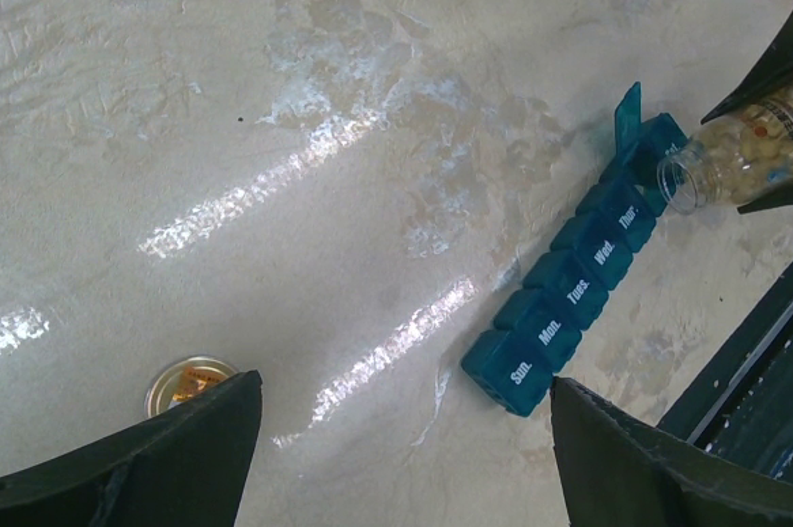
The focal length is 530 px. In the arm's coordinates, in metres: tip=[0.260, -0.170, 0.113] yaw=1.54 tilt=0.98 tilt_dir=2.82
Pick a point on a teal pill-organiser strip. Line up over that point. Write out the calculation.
Teal pill-organiser strip: at (516, 357)
Going straight down, the gripper lands at: (321, 369)
Error right in the picture ~ 0.091 m
Error up in the picture ~ 0.005 m
Picture right, in the arm's axes = (cos(yaw), sin(yaw)) = (cos(1.54), sin(1.54)) = (0.031, 1.000)
Picture up, in the arm's axes = (-sin(yaw), cos(yaw)) = (-1.000, 0.031)
Move = error right * picture right + error up * picture up = 0.091 * (0.031, 1.000) + 0.005 * (-1.000, 0.031) = (-0.002, 0.091) m
Target = tip + move = (0.260, -0.170) + (-0.002, 0.091) = (0.258, -0.079) m
Distance to move = sqrt((-0.002)**2 + 0.091**2) = 0.091 m
Lined up already (within 0.02 m)? 0.091 >= 0.02, so no
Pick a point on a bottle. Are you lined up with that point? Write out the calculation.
Bottle: at (792, 133)
Going straight down, the gripper lands at: (321, 369)
Error right in the picture ~ 0.220 m
Error up in the picture ~ 0.120 m
Picture right, in the arm's axes = (cos(yaw), sin(yaw)) = (cos(1.54), sin(1.54)) = (0.031, 1.000)
Picture up, in the arm's axes = (-sin(yaw), cos(yaw)) = (-1.000, 0.031)
Move = error right * picture right + error up * picture up = 0.220 * (0.031, 1.000) + 0.120 * (-1.000, 0.031) = (-0.113, 0.224) m
Target = tip + move = (0.260, -0.170) + (-0.113, 0.224) = (0.147, 0.054) m
Distance to move = sqrt((-0.113)**2 + 0.224**2) = 0.251 m
Lined up (within 0.02 m)? 0.251 >= 0.02, so no
